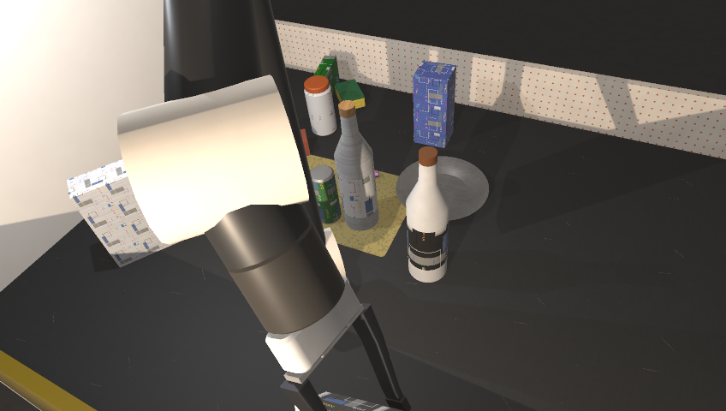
If I drew a straight line from the jar near (320,105) to the sponge near (350,92), how long would it be? -> Around 0.172 m.
Say the depth of the sponge near (350,92). -> Roughly 1.401 m from the viewpoint.
Could you work out the distance between the bottle near (427,222) and the can near (326,193)? -> Roughly 0.268 m.
What depth does the camera see the jar near (320,105) at? -> 1.258 m or so.
Which is nearest the camera out of the bottle near (427,222) and the spot at (470,200)? -> That would be the bottle near (427,222).
